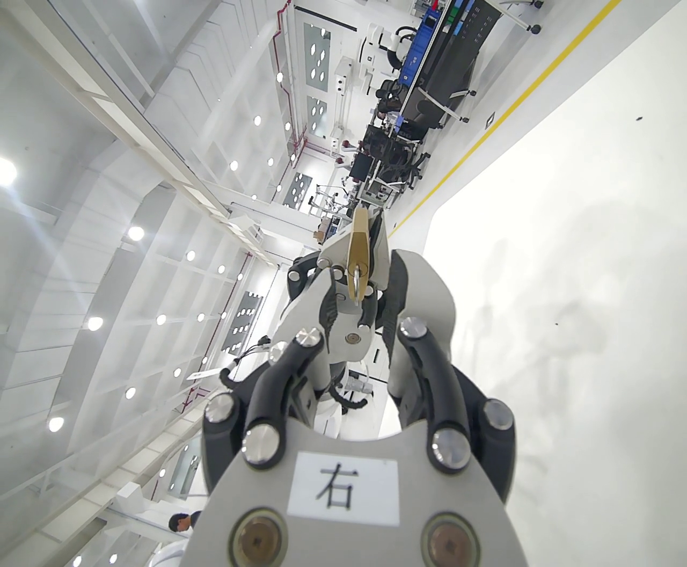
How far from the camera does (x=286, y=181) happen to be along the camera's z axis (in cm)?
591.8

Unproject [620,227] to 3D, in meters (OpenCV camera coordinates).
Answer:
(0.195, -0.027, 0.177)

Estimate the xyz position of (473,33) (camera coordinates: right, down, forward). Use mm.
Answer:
(1016, -1919, 2041)

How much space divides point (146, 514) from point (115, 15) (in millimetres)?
6019

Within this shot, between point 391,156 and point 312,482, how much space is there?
14.751 feet

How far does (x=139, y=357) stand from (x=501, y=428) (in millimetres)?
5174

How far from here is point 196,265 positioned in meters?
4.80

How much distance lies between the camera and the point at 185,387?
517.9 centimetres

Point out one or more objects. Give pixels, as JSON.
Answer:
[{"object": "small silver key", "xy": [357, 276]}]

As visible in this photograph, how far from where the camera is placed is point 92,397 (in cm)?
304.3

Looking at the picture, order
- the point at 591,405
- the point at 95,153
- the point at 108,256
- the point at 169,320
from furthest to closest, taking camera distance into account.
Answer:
the point at 169,320 > the point at 108,256 > the point at 95,153 > the point at 591,405

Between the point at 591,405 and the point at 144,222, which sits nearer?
the point at 591,405

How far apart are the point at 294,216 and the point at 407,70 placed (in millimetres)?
3101

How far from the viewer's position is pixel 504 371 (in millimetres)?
244

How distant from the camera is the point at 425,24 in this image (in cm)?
213.1

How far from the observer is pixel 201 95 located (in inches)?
128.56

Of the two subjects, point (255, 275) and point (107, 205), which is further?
point (255, 275)

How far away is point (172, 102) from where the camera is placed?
2909mm
